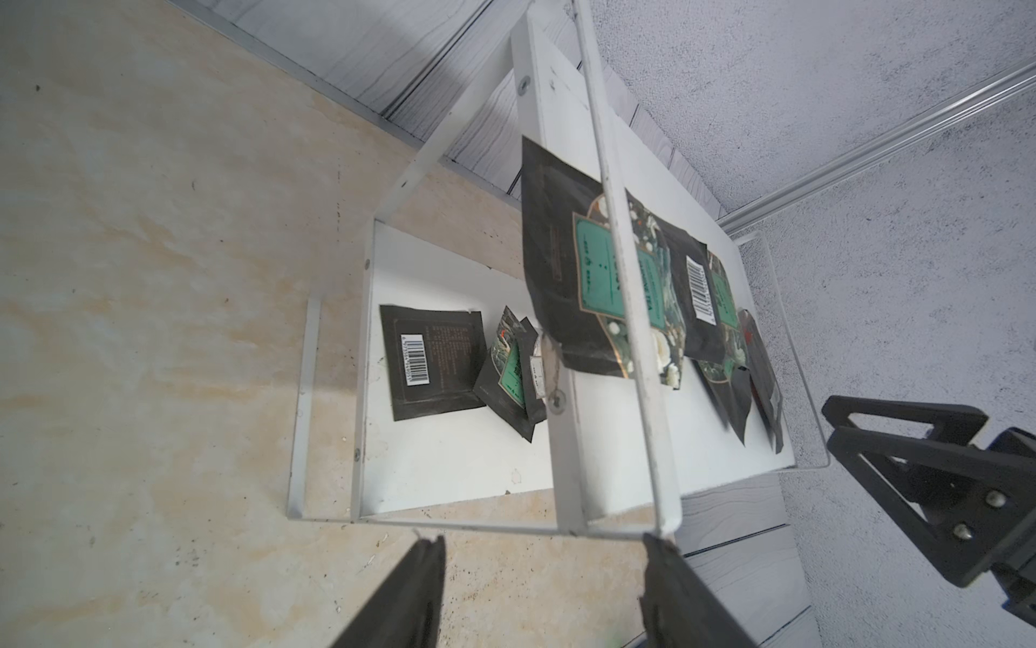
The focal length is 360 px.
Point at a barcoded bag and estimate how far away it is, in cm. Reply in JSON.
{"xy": [433, 341], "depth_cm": 28.0}
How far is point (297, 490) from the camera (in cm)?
33.1
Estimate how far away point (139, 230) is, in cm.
30.1
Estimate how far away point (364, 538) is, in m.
0.359
